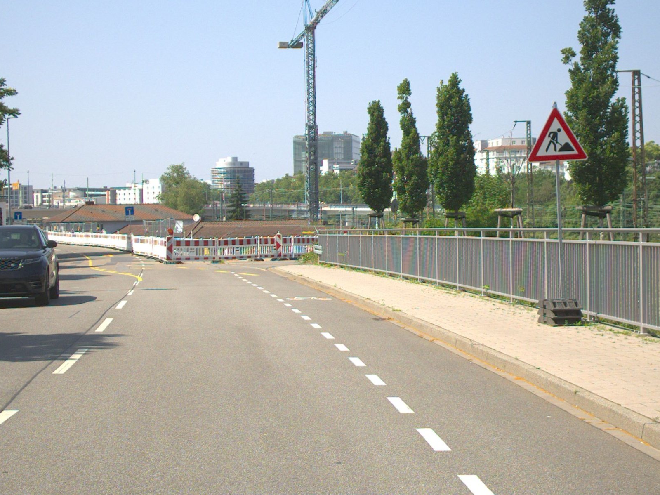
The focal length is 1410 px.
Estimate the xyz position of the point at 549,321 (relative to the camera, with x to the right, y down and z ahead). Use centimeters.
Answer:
(309, 103, 1990)

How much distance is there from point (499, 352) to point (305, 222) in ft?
160

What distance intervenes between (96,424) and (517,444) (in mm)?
3215

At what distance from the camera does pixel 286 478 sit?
339 inches

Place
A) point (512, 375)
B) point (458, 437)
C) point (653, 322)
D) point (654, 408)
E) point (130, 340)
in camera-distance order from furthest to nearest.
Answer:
point (130, 340), point (653, 322), point (512, 375), point (654, 408), point (458, 437)

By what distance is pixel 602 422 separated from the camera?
1110cm

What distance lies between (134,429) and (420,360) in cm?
625

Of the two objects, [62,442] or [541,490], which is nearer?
[541,490]

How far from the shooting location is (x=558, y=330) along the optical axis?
1876cm

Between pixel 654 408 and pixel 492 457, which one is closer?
pixel 492 457

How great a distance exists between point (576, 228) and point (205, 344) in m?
6.06

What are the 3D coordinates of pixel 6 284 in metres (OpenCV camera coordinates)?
(-6.56, 0.73, 28.68)

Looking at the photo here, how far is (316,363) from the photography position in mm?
15842

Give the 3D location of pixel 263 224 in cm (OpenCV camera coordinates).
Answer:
(-299, -105, 6347)

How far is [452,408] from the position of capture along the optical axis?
11991 millimetres

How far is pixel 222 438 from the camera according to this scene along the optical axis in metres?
10.2

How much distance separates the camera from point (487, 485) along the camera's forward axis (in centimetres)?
836

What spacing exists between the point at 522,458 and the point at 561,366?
5.08 meters

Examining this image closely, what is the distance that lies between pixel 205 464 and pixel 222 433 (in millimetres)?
1328

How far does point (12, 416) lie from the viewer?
37.3 ft

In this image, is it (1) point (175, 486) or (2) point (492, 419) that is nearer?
(1) point (175, 486)

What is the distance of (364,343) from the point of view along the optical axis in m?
18.6

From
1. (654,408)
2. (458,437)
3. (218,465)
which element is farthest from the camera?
(654,408)
